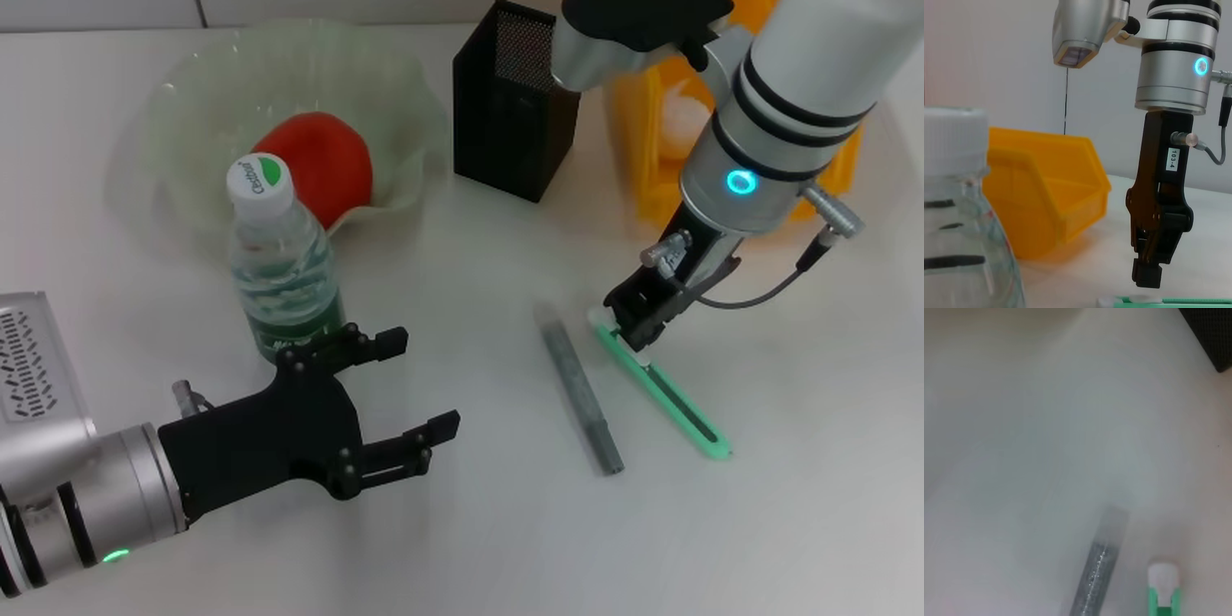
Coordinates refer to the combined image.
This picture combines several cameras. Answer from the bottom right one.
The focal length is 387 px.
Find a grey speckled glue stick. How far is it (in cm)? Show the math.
Position in the image: (1097, 573)
Endpoints: (1087, 559), (1113, 568)
Size in pixels = sqrt((1113 - 1087)**2 + (568 - 559)**2) = 28 px
True size ~ 1.5 cm
Distance from the camera = focal length * true size / size in pixels = 387 * 1.5 / 28 = 20.7 cm
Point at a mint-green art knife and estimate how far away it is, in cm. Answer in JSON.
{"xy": [1163, 593], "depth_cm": 19.4}
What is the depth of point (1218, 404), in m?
0.21
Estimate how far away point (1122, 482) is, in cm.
21.1
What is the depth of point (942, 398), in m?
0.23
